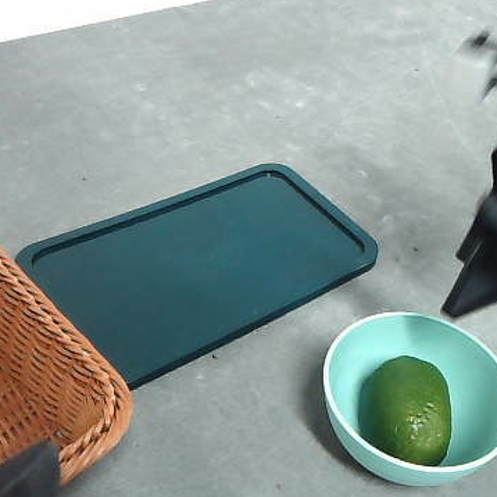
Sideways direction for the wicker basket at (29,382) to reach alignment with the gripper, in image terms: right.
If the wicker basket at (29,382) were picked up and set down at the dark tray at (171,278), it would have traveled across the image to the right.
Vertical direction in the photo, the dark tray at (171,278) to the wicker basket at (29,382): down.
